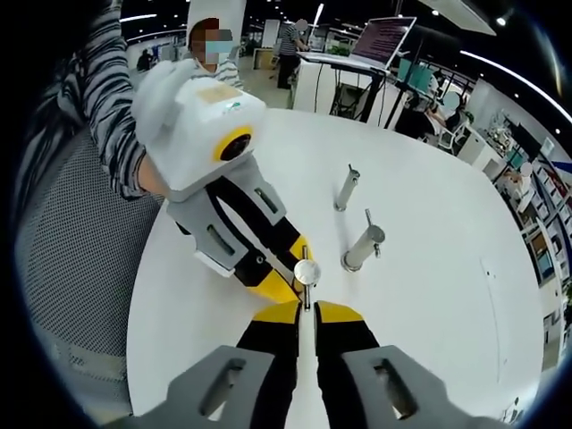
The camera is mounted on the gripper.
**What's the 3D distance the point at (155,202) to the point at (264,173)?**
17.9 cm.

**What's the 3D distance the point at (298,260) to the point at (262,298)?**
5.9 cm.

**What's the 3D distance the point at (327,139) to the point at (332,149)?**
4.0 cm.

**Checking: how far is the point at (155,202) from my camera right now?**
22.8 cm.

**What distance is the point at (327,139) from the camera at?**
37.7 cm.

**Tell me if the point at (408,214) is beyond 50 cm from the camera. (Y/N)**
N.

